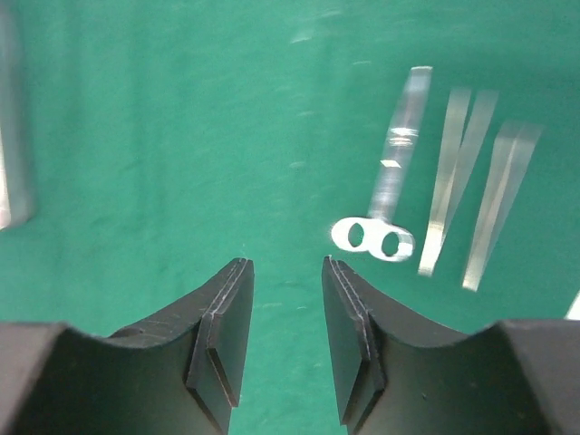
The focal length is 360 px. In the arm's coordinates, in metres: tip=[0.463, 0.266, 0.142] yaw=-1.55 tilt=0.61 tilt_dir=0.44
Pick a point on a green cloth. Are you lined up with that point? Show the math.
Green cloth: pixel (206, 133)
Where the gripper would land if lowered vertically: (331, 189)
Error right in the image ≈ -0.099 m
Error up in the image ≈ 0.039 m
Image right, in the arm's axes = (cos(yaw), sin(yaw)) = (cos(-1.55), sin(-1.55)) = (0.021, -1.000)
Image up, in the arm's axes = (-sin(yaw), cos(yaw)) = (1.000, 0.021)
Move = error right × image right + error up × image up = -0.099 × (0.021, -1.000) + 0.039 × (1.000, 0.021) = (0.037, 0.100) m
New position = tip + move = (0.463, 0.266) + (0.037, 0.100) = (0.500, 0.366) m
Length of the move = √(0.037² + 0.100²) = 0.107 m
Lined up (within 0.02 m)? 0.107 ≥ 0.02, so no
